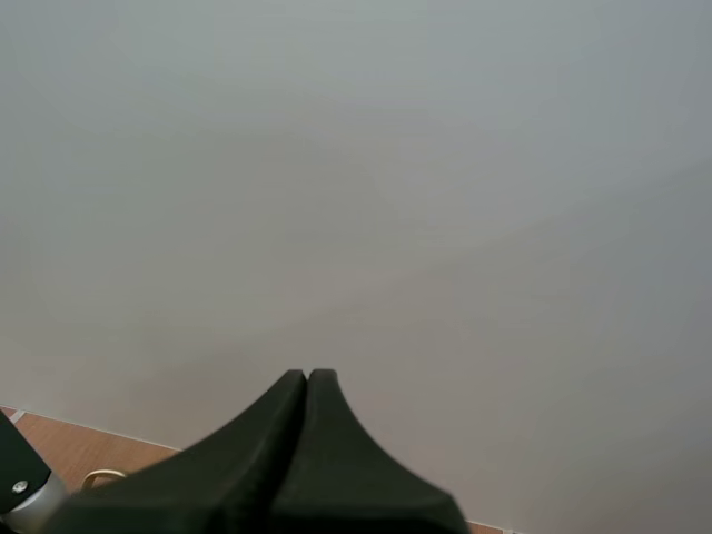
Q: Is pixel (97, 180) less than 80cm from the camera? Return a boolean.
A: true
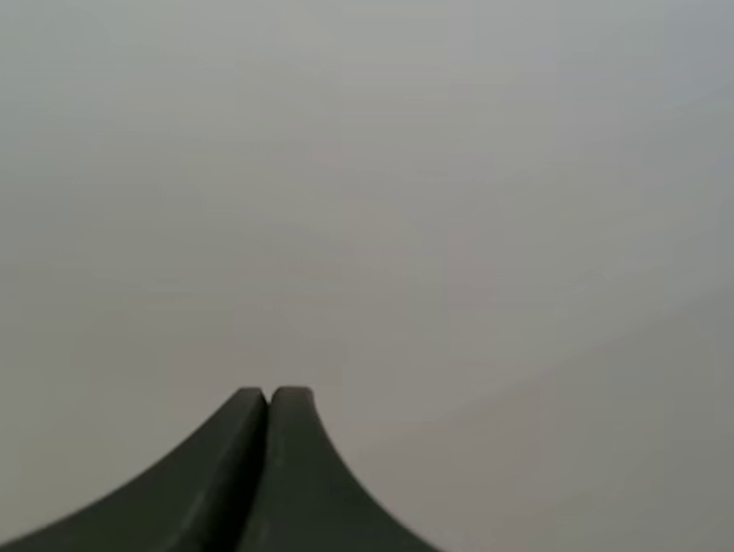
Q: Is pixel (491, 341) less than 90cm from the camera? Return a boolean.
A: true
